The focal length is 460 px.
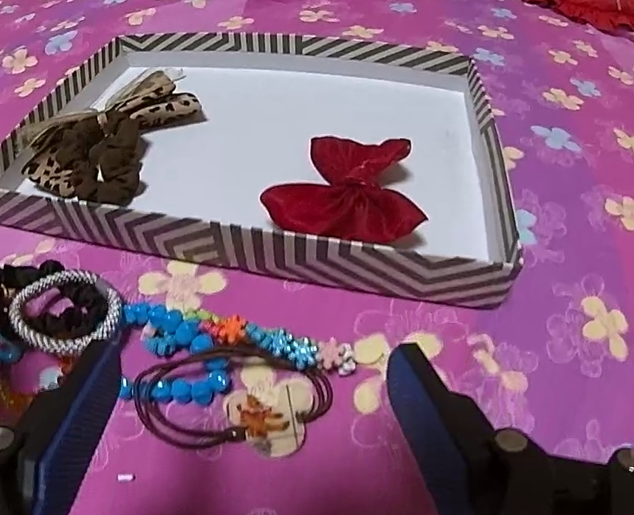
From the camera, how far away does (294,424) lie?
0.585 feet

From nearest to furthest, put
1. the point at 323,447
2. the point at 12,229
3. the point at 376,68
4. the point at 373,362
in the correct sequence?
the point at 323,447 < the point at 373,362 < the point at 12,229 < the point at 376,68

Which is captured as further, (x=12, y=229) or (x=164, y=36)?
(x=164, y=36)

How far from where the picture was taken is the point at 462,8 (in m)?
0.520

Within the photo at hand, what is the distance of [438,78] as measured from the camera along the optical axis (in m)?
0.352

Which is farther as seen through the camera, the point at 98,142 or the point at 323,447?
the point at 98,142

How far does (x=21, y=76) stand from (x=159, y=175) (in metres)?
0.295

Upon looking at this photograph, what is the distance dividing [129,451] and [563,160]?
342 millimetres

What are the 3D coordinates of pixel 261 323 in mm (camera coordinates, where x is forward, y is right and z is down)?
(217, -26, 32)

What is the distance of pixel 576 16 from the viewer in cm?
53.3

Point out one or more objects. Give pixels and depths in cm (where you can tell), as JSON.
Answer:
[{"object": "cream flower charm", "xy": [270, 415], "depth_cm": 18.1}, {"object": "bracelet", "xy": [174, 329]}, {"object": "bangle", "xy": [64, 315]}]

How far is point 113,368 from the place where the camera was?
103mm

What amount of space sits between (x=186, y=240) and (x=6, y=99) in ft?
1.102

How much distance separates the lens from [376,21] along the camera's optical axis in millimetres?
469

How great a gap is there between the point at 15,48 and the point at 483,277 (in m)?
0.630

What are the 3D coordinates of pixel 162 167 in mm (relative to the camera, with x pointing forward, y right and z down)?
(289, -104, -61)

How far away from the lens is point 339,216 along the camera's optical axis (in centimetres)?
22.7

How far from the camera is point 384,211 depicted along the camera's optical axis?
236 millimetres
